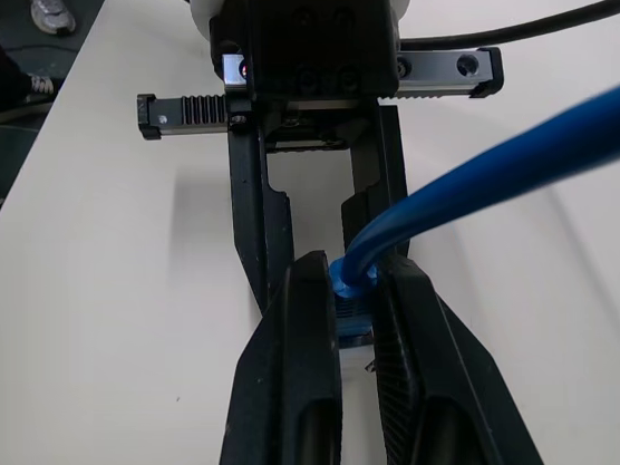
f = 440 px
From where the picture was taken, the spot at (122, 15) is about 8.8 in away.
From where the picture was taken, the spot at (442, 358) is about 2.6 in away.
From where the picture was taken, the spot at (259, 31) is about 4.1 in away.
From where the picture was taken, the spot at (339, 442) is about 2.4 in away.
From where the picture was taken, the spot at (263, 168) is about 4.7 in away.
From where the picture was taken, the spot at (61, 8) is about 41.0 in away.
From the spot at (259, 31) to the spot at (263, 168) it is 1.4 in.
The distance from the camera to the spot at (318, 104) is 4.4 in.
